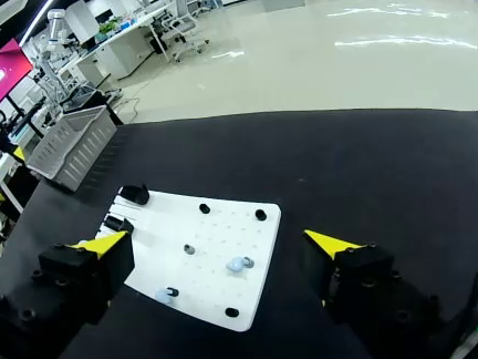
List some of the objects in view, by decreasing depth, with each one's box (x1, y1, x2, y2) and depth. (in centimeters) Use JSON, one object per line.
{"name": "white desk", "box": [55, 4, 170, 75], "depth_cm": 301.1}
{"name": "gray plastic basket", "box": [27, 106, 116, 192], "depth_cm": 45.7}
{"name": "black plastic part", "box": [118, 184, 149, 205], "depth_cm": 35.5}
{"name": "black plastic part", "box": [104, 215, 134, 234], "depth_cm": 33.2}
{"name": "white perforated board", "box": [107, 191, 281, 331], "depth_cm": 27.6}
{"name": "light blue plastic part", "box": [155, 289, 173, 305], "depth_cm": 24.7}
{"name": "light blue plastic part", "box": [227, 257, 245, 273], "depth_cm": 24.5}

